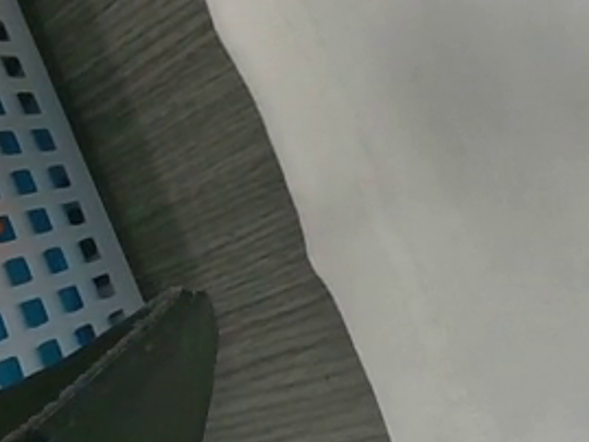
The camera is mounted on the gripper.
### what is distance of pixel (77, 250) to the camera
Around 23.4 centimeters.

### closest to cam between pixel (500, 265) and pixel (121, 215)?
Pixel (500, 265).

### How far away from the viewer does pixel (44, 346) sit?
Around 21.1 centimeters.

### what depth is pixel (279, 121) at
Around 22.0 centimeters.

### What's the distance between pixel (355, 349) and pixel (44, 346)?
Around 7.4 centimeters.

